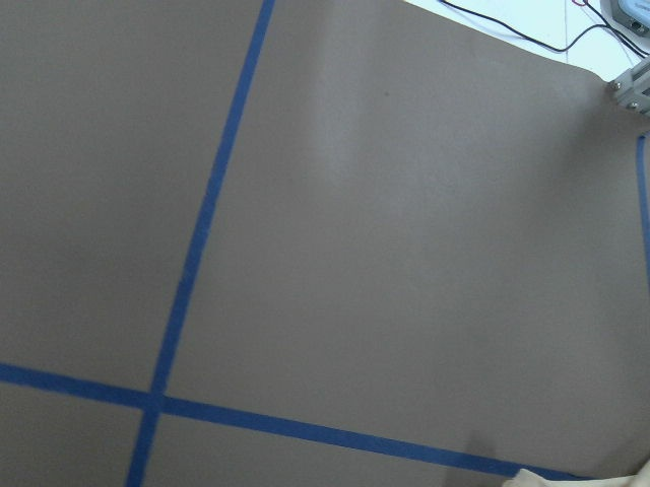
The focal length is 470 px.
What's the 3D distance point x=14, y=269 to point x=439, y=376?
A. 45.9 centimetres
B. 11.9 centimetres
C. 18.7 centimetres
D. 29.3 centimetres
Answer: D.
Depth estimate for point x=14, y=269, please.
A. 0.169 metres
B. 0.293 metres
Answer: B.
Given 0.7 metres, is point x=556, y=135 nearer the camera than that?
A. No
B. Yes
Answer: B.
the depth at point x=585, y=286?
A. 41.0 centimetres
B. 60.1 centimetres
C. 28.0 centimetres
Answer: A.
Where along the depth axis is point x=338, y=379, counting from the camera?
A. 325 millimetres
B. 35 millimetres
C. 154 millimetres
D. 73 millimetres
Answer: A.
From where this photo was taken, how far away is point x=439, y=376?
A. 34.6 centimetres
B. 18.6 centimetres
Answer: A.
